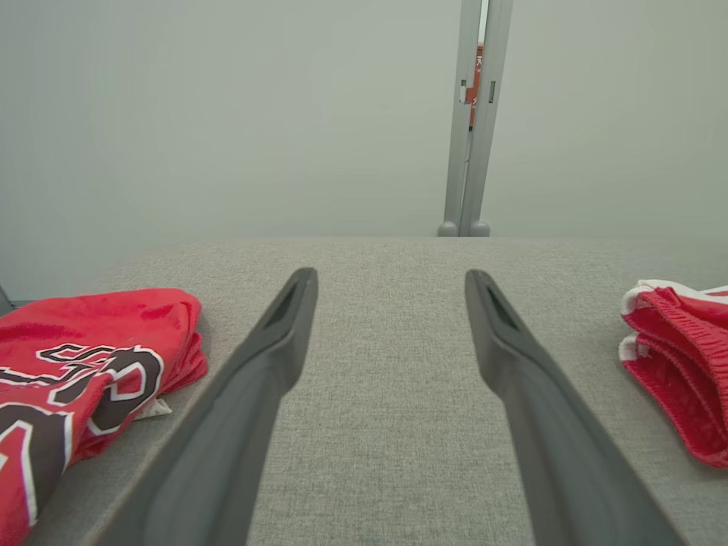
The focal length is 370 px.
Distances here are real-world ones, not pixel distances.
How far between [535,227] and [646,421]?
60.7 centimetres

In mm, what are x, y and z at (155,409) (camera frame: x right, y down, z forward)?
(-121, 79, 219)

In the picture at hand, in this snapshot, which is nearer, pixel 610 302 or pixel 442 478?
pixel 442 478

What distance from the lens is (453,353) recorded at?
255 mm

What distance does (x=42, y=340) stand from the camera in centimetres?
26.0

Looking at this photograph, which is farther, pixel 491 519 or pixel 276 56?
pixel 276 56

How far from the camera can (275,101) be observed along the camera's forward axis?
629mm

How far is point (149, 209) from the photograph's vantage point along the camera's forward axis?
2.430ft

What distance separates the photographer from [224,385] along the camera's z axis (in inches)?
2.75

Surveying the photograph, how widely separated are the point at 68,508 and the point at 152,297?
14.5 centimetres

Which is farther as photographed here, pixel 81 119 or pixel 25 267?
pixel 25 267

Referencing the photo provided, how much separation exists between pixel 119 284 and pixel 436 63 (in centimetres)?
55.4

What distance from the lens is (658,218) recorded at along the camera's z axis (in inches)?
28.66

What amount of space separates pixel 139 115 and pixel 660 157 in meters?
0.959

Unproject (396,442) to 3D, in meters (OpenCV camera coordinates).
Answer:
(0.018, 0.093, 0.204)

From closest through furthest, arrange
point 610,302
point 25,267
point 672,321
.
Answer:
point 672,321, point 610,302, point 25,267

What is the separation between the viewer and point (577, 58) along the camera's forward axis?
57.7 centimetres

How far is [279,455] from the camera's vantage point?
20.2cm

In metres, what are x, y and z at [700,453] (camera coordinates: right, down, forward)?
(0.173, 0.093, 0.178)

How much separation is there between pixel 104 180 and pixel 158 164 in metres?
0.115

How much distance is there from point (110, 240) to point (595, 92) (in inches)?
38.39

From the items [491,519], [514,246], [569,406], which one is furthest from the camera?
[514,246]

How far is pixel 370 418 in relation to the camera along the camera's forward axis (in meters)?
0.216
